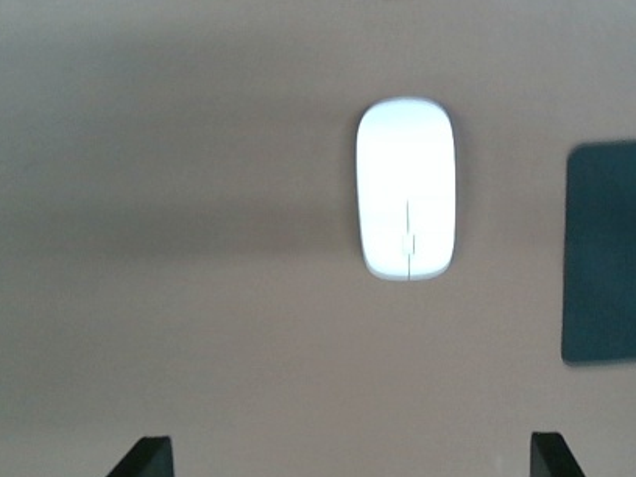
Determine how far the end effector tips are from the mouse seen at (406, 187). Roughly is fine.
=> Around 22 cm to the mouse seen at (406, 187).
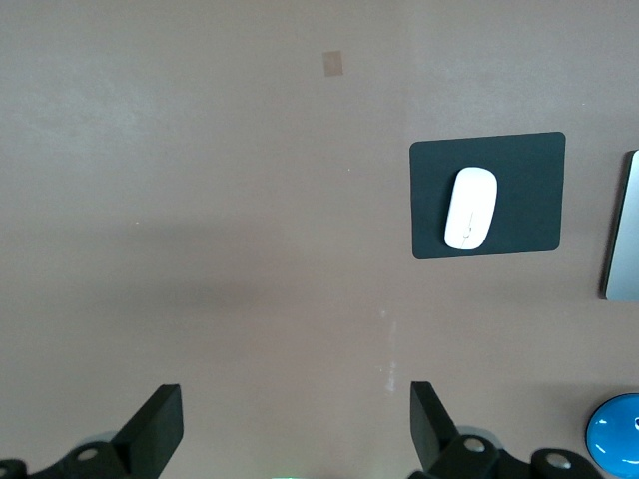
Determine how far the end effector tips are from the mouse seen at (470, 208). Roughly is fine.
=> Around 42 cm to the mouse seen at (470, 208).
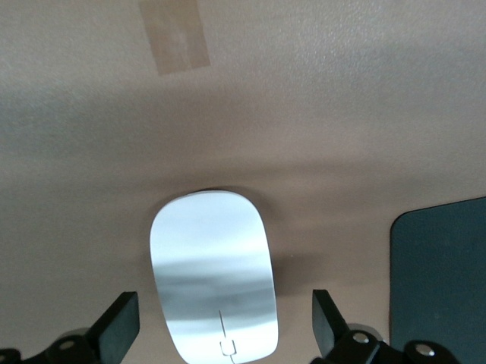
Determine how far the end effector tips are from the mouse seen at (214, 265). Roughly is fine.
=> Around 3 cm to the mouse seen at (214, 265).
